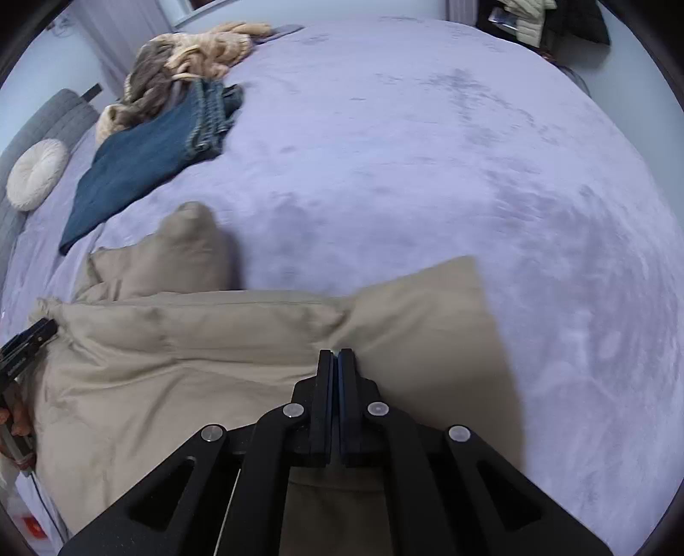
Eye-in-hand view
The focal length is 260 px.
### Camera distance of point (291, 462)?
61 mm.

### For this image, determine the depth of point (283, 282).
175 mm.

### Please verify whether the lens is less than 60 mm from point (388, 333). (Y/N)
N.

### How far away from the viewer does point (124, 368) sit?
125 mm.

